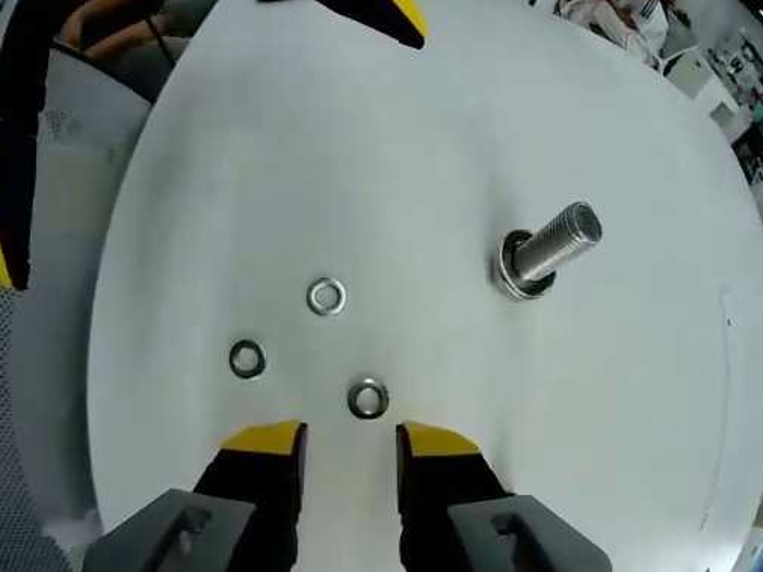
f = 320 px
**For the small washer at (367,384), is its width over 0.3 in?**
Yes.

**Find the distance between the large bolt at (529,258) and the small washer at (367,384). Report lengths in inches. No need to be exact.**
Approx. 4 in.

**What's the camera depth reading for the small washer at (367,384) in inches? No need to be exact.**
Approx. 6 in.

